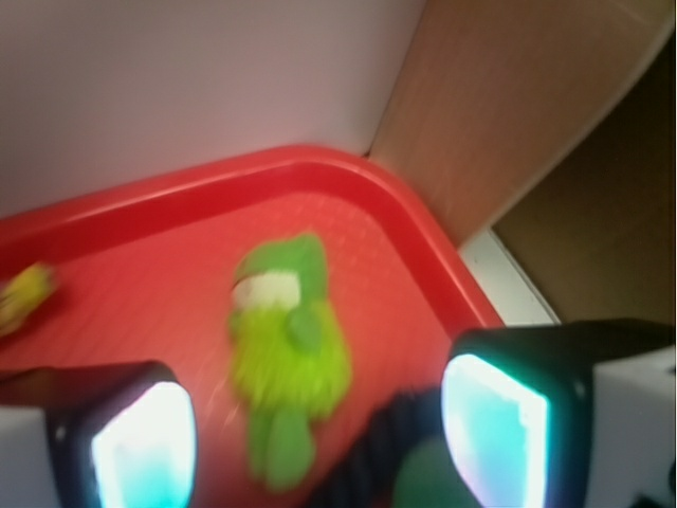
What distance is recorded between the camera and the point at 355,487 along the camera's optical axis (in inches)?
4.18

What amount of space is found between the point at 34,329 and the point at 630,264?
0.771ft

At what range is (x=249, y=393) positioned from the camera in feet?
0.348

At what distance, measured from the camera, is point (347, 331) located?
14.1 centimetres

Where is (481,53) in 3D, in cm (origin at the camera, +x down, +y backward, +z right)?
(-7.2, -11.7, 5.6)

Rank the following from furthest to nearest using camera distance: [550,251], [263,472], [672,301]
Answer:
[550,251]
[672,301]
[263,472]

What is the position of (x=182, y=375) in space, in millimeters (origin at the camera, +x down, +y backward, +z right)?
(42, -123, -50)

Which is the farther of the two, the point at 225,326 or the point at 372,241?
the point at 372,241

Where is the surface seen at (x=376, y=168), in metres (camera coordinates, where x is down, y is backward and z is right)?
(-0.042, -0.161, 0.025)

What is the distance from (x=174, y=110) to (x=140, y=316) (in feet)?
0.258

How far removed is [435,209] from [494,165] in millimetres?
35

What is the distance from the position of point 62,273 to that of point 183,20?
0.341 ft

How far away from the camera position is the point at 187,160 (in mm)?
146

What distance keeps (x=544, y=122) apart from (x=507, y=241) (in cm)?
8.5

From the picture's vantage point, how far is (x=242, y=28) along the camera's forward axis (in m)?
0.116

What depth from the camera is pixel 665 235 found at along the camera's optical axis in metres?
0.119

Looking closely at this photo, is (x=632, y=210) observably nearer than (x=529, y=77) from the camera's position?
No

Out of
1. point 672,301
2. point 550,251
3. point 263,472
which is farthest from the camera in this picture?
point 550,251

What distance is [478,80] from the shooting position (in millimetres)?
122

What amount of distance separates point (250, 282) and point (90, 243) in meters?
0.074

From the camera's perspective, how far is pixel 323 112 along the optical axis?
0.157m

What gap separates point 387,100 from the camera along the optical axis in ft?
0.546

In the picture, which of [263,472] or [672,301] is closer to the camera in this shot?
[263,472]
